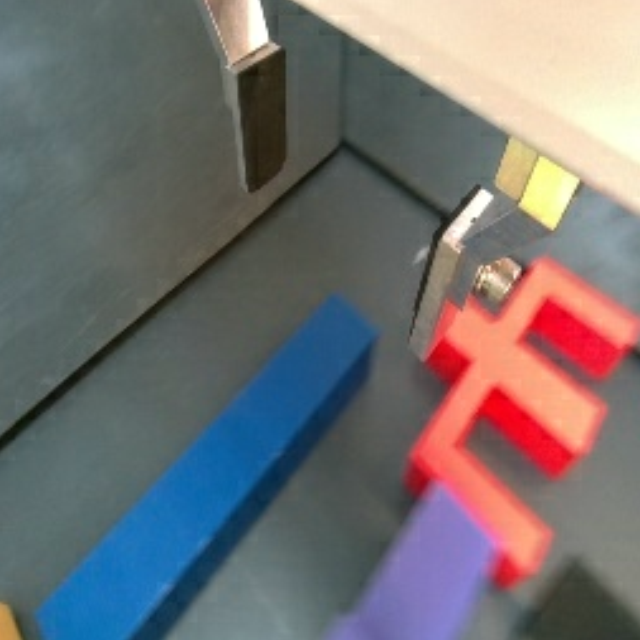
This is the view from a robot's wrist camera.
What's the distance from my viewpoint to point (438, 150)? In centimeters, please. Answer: Roughly 35.0 centimeters
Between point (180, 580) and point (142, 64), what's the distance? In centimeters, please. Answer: Roughly 26.4 centimeters
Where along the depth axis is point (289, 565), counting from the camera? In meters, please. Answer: Roughly 0.217 meters
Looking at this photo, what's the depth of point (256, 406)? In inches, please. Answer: Roughly 8.7 inches
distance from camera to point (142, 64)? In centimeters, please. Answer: Roughly 28.7 centimeters
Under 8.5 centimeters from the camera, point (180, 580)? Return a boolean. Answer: False
